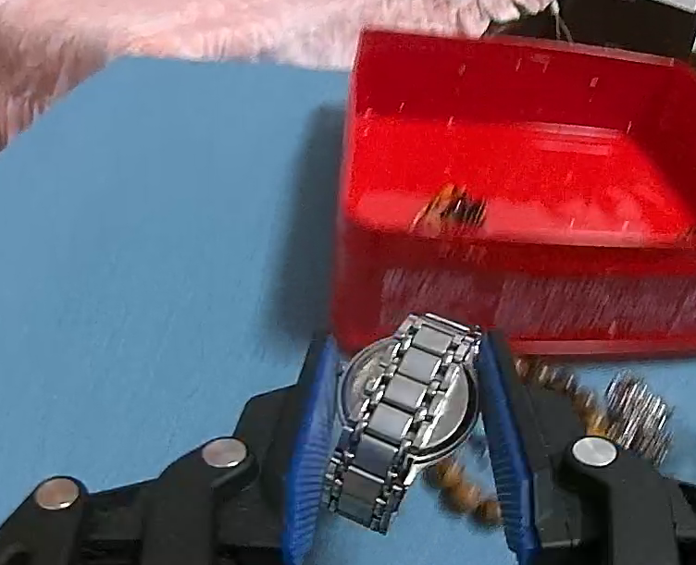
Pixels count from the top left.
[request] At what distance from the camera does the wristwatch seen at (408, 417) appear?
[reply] That's 11.2 centimetres.
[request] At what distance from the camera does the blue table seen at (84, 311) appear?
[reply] That's 24.5 centimetres.
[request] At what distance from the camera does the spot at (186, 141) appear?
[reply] That's 36.6 centimetres.
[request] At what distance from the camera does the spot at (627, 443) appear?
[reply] That's 19.5 centimetres.
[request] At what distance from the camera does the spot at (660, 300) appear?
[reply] That's 20.9 centimetres.
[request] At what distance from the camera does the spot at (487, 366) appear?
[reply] That's 10.7 centimetres.
